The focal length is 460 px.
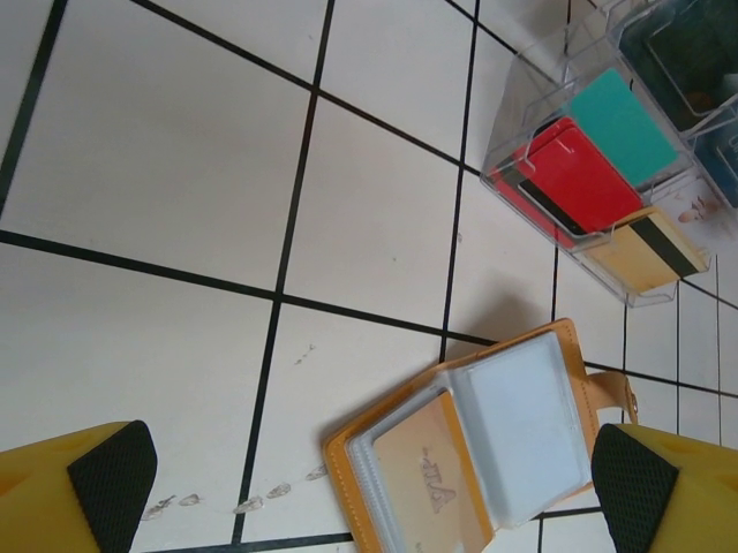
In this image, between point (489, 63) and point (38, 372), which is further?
point (489, 63)

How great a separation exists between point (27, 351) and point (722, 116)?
381 millimetres

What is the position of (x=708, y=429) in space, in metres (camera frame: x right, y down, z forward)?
(0.336, 0.147, 0.443)

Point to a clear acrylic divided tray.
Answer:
(507,115)

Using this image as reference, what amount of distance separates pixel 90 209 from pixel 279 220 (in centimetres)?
7.1

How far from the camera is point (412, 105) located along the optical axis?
0.249 metres

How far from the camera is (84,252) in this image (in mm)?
155

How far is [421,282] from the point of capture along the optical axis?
0.242 meters

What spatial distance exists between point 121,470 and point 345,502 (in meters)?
0.136

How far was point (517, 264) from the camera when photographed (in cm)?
29.1

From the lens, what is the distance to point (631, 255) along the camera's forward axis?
0.331 metres

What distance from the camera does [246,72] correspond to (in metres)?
0.195

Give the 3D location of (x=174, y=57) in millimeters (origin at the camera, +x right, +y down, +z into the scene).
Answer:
(-76, -88, 178)

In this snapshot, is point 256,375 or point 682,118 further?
point 682,118

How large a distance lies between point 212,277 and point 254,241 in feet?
0.076

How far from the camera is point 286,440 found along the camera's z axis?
0.628 ft

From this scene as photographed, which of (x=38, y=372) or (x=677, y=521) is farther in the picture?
(x=38, y=372)

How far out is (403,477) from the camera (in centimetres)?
21.0
